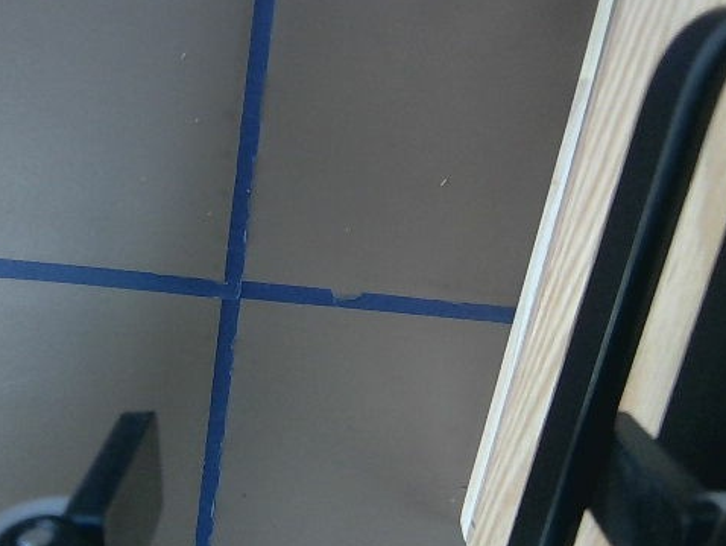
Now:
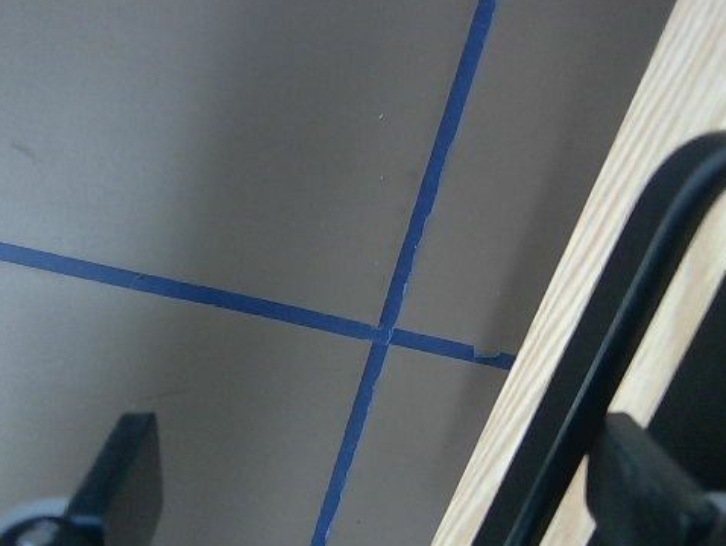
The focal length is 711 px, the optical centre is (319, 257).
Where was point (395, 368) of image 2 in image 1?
[251, 324]
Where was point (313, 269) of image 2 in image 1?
[144, 229]
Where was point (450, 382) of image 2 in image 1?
[313, 332]
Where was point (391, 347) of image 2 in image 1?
[243, 302]
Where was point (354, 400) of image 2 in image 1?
[214, 364]
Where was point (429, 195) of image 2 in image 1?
[252, 134]
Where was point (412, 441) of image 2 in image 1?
[285, 401]
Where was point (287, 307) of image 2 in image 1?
[124, 273]
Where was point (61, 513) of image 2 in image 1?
on the gripper
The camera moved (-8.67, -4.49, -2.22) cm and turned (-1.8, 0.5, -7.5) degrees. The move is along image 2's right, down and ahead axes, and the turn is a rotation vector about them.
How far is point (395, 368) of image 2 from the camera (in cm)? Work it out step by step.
Match in image 1: (251, 324)
Lens distortion: small
Without the rotation = (251, 324) rotated by (1.8, -0.5, 7.5) degrees = (238, 292)
Parallax in x = 238 - 395 = -157 px
Pixels from centre = 238 - 319 = -81 px
Depth = (focal length × move right - pixels from centre × move ahead) / parallax = (711 × (-8.67) - (-81) × (-2.22)) / (-157) = (-6164.37 - 179.82) / (-157) = -6344.19 / (-157) = 40.4 cm
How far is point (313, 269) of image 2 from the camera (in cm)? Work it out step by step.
Match in image 1: (144, 229)
Lens distortion: small
Without the rotation = (144, 229) rotated by (1.8, -0.5, 7.5) degrees = (144, 183)
Parallax in x = 144 - 313 = -169 px
Pixels from centre = 144 - 319 = -175 px
Depth = (focal length × move right - pixels from centre × move ahead) / parallax = (711 × (-8.67) - (-175) × (-2.22)) / (-169) = (-6164.37 - 388.5) / (-169) = -6552.87 / (-169) = 38.8 cm
